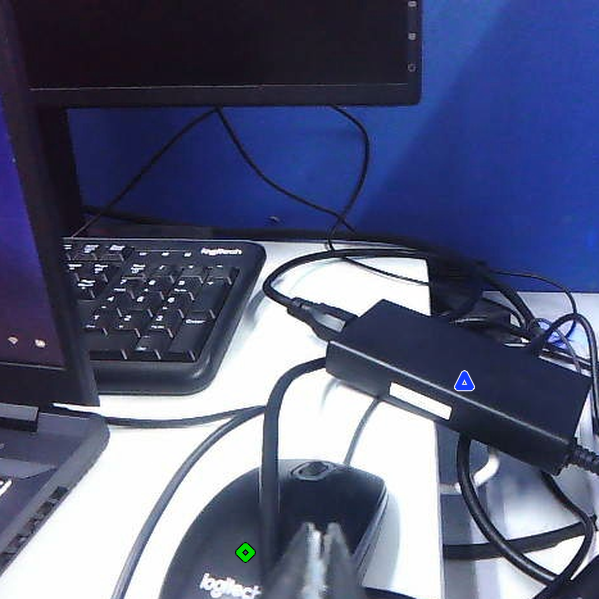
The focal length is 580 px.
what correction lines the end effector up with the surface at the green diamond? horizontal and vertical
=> left: 3.2 centimetres / down: 7.9 centimetres
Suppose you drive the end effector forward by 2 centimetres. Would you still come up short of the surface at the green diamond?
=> yes
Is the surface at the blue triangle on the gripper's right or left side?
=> right
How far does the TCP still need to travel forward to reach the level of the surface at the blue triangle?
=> 17.3 centimetres
